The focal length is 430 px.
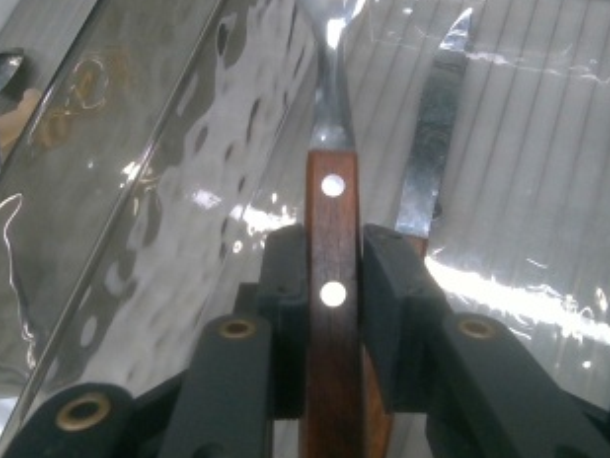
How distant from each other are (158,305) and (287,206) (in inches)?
2.75

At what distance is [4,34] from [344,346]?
11.10 inches

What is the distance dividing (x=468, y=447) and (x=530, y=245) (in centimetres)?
12.9

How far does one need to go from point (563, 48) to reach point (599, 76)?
0.063 ft

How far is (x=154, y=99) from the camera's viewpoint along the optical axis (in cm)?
17.3

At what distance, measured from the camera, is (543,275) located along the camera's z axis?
0.533 ft

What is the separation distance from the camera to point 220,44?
13.1cm

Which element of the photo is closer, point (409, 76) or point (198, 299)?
point (198, 299)

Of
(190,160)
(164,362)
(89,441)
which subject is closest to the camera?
(89,441)

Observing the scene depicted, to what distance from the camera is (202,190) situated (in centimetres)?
14.8

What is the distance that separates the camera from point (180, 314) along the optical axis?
0.523 feet

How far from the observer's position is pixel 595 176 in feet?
0.556

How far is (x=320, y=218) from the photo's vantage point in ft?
0.285

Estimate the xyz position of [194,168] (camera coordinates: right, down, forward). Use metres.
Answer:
(-0.036, -0.020, 0.139)

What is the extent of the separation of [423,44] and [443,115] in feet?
0.126

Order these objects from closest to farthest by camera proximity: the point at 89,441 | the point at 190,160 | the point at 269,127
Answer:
the point at 89,441
the point at 190,160
the point at 269,127

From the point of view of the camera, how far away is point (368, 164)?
0.187 m

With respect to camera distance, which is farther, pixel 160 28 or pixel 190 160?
pixel 160 28

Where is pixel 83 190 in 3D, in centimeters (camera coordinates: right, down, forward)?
(-8.0, -1.4, 15.2)

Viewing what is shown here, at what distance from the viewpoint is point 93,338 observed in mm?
118

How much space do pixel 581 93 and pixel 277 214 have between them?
0.137 m

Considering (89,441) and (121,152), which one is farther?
(121,152)

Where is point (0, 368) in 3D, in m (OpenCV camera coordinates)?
(-0.104, 0.048, 0.143)
